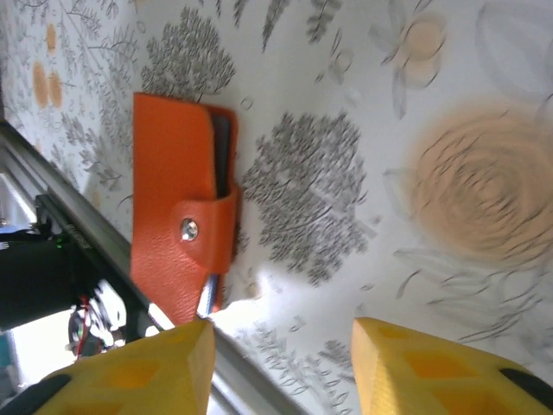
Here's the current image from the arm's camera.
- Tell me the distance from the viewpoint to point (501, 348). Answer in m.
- Point (501, 348) sits 0.09m from the camera.
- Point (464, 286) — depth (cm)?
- Point (464, 286) lies at roughly 9cm from the camera.
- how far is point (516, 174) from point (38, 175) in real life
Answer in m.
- Measured in 3D, the distance from point (38, 175) to point (516, 174) is 0.42m.
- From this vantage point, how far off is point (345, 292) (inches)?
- The range from the camera to point (345, 292) is 5in.
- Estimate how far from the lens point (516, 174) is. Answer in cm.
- The z-distance from the camera to point (516, 174) is 8cm.
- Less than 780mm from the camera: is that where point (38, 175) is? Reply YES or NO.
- YES
